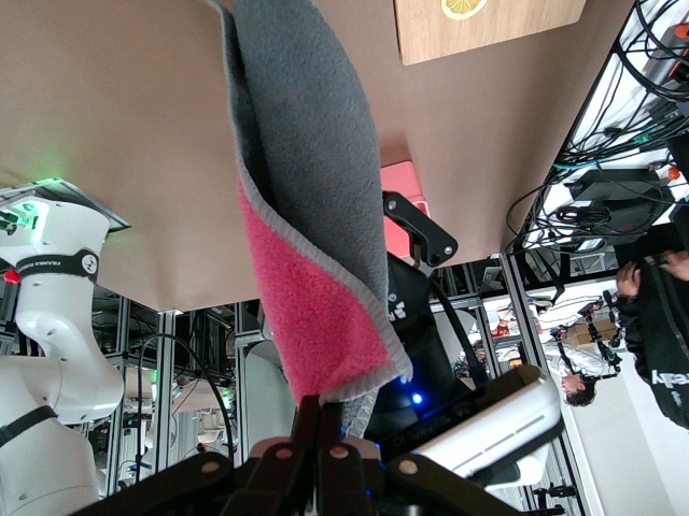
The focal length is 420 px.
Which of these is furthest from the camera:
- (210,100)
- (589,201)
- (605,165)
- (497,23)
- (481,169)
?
(589,201)

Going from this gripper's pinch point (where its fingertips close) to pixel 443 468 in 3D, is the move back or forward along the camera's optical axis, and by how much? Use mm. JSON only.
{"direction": "back", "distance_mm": 55}

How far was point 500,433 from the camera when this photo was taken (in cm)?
21.8

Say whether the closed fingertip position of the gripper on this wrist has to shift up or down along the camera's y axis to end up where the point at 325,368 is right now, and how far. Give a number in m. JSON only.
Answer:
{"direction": "up", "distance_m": 0.022}

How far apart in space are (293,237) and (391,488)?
95mm

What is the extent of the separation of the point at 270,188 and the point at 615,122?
0.854 m

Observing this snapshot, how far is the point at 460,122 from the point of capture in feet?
2.356

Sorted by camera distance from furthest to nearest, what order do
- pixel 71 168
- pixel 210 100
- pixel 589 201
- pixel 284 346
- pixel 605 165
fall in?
pixel 589 201 → pixel 605 165 → pixel 71 168 → pixel 210 100 → pixel 284 346

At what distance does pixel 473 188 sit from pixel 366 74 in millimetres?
433

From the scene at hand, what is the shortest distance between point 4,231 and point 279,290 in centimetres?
77.9

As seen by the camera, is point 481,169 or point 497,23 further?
point 481,169

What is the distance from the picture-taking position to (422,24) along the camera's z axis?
20.43 inches

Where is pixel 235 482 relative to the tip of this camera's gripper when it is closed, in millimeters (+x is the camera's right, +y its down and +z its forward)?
(-19, -4, -55)

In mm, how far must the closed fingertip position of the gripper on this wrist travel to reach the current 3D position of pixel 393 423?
93

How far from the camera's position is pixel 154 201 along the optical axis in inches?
31.85

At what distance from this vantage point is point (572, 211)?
1122 millimetres

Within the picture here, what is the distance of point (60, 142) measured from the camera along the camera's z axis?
0.637 meters

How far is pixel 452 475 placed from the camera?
4.18 inches

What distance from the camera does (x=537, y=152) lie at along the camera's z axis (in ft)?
2.742

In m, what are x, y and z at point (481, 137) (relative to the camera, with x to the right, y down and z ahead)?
(0.246, -0.231, 0.765)

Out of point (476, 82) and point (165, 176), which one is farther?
point (165, 176)

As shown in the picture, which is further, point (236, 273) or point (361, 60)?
point (236, 273)

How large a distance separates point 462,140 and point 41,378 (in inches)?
31.74

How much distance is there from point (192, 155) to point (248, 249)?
0.386m

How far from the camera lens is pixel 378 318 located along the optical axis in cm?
15.7

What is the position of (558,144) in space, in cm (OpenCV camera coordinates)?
(41.5, -23.3, 81.9)

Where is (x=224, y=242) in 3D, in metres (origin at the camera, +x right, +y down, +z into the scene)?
(-0.297, -0.049, 1.003)
